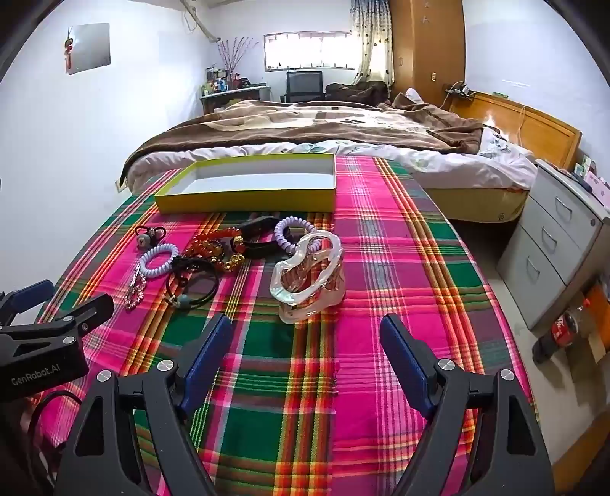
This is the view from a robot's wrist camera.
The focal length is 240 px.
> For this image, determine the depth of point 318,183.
Approx. 36.3 centimetres
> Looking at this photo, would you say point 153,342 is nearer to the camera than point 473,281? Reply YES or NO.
YES
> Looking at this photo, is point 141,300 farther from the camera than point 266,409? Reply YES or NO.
YES
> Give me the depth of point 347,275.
Approx. 21.7 centimetres
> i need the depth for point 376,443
Approx. 10.7 centimetres
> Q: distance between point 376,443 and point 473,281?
Approx. 18.7 centimetres
